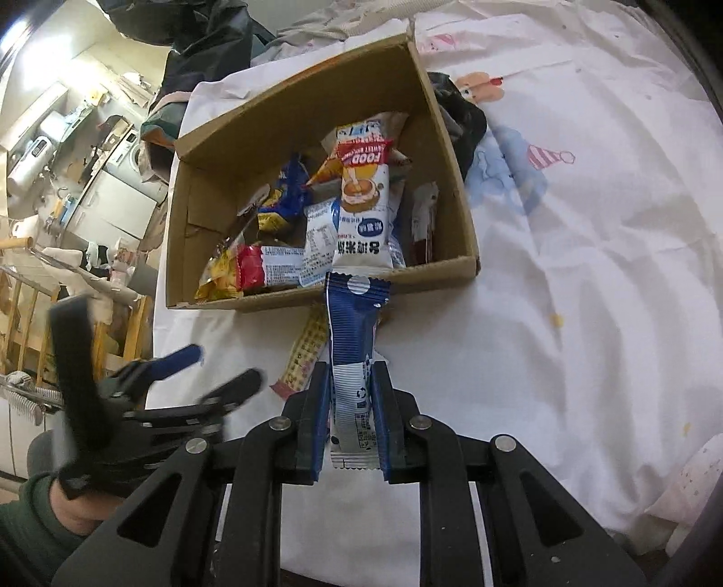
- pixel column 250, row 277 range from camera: 22.1cm
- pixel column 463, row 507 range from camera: 4.3cm
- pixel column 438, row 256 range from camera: 21.3cm
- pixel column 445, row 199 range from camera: 21.8cm
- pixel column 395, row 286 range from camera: 21.2cm
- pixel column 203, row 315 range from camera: 33.9cm
